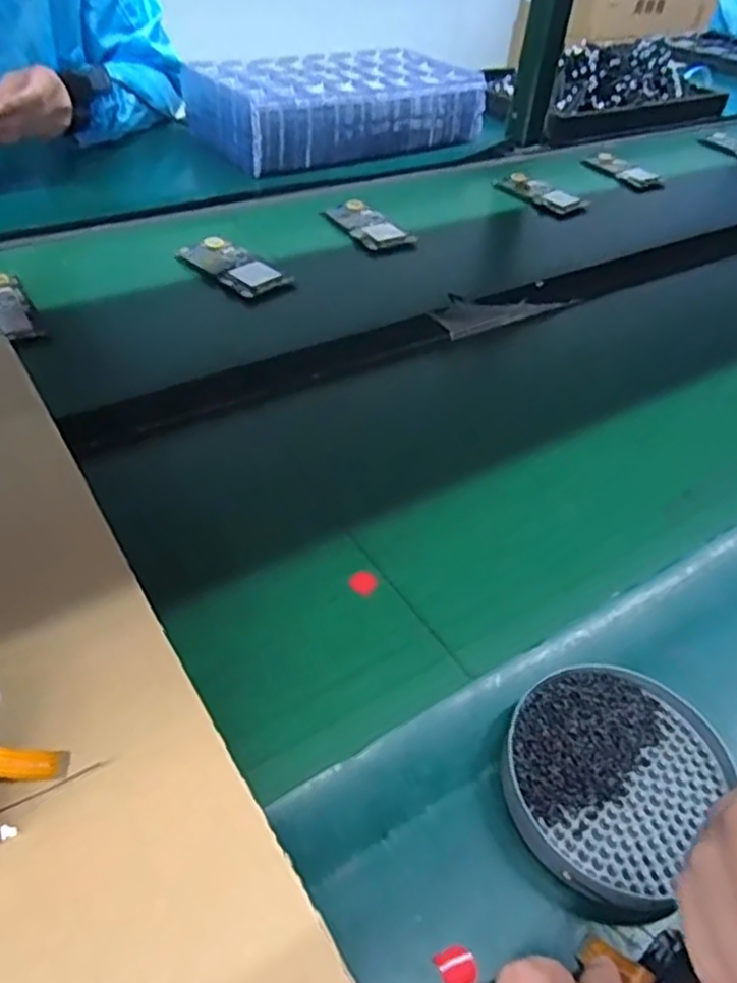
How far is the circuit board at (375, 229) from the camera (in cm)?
83.6
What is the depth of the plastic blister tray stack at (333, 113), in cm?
103.8
